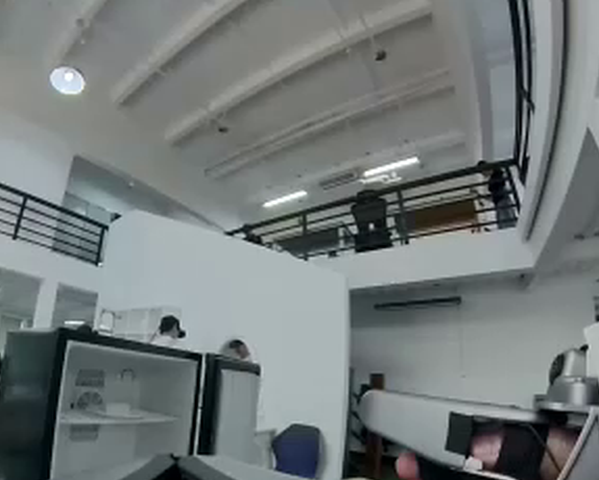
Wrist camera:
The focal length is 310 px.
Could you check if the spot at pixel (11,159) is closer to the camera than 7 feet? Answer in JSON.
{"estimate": false}
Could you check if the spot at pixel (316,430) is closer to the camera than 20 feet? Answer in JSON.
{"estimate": true}
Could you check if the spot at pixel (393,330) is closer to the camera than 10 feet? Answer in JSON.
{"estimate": false}
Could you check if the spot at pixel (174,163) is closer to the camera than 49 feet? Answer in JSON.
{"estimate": true}
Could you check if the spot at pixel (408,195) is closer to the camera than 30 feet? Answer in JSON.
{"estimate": true}
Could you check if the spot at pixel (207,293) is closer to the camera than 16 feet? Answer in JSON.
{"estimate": true}
